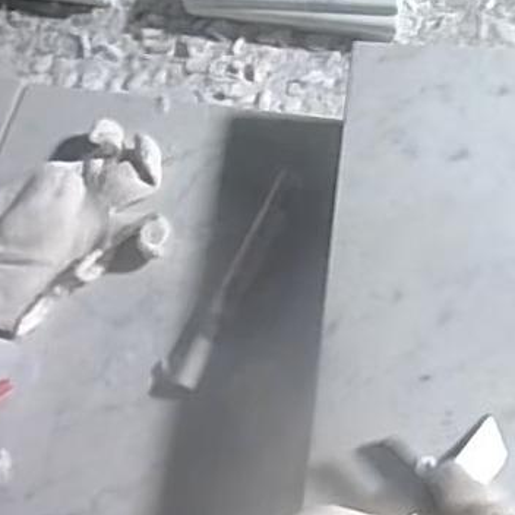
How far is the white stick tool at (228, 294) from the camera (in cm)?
49.8
